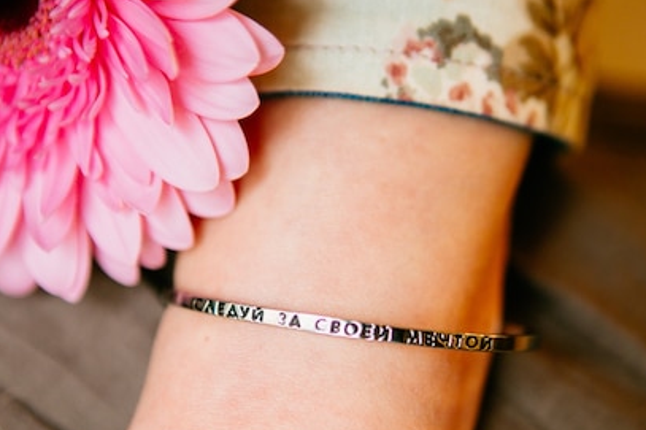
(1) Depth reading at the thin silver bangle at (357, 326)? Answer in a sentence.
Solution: The z-distance from the camera to the thin silver bangle at (357, 326) is 158mm.
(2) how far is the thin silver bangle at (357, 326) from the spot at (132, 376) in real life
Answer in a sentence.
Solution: The vector from the spot at (132, 376) to the thin silver bangle at (357, 326) has a length of 55mm.
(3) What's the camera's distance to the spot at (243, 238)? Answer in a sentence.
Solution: The spot at (243, 238) appears at a camera distance of 166mm.
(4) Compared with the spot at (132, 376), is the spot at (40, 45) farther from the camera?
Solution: No
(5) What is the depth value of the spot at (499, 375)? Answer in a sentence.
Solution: The spot at (499, 375) is at a depth of 199mm.
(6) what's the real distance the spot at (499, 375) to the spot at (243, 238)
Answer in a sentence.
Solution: In the real scene, the spot at (499, 375) and the spot at (243, 238) are separated by 64mm, point to point.
